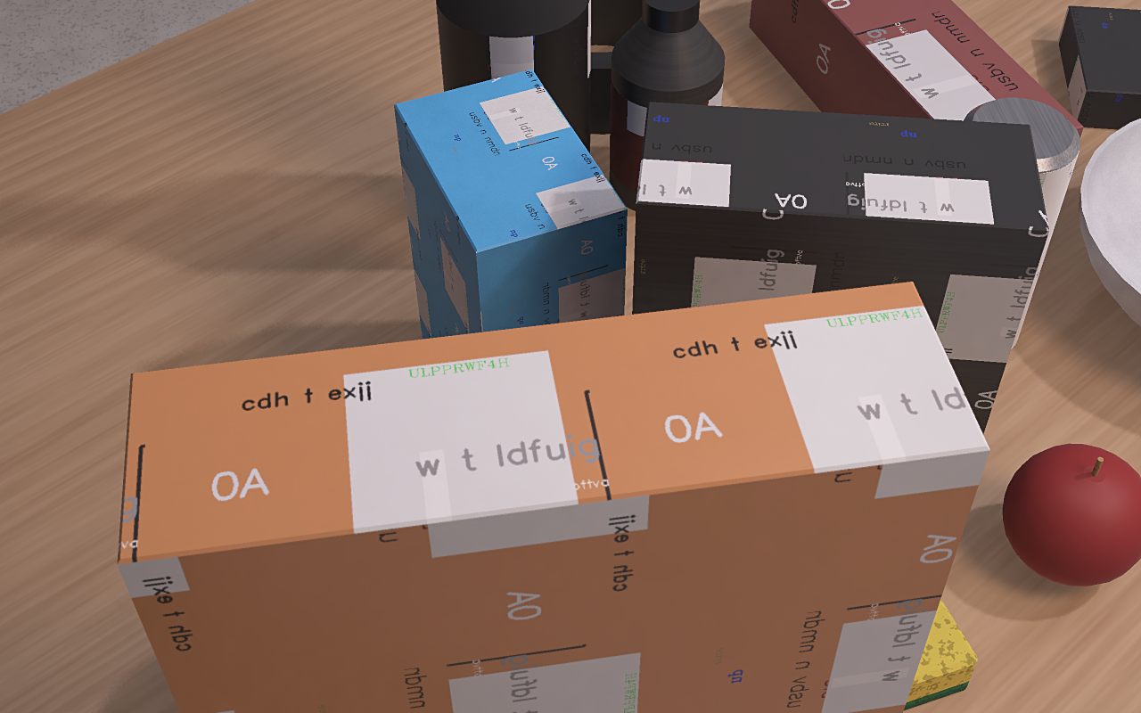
distant one of pixel (896, 561), pixel (119, 594) - pixel (119, 594)
measured distance the box at (506, 211) to pixel (119, 594) - 0.25 meters
the box at (506, 211) depth - 0.57 meters
range to pixel (131, 130) - 0.87 meters
range pixel (896, 561) to pixel (226, 340) - 0.47 meters
farther from viewpoint pixel (1042, 678) vs pixel (226, 340) - pixel (226, 340)
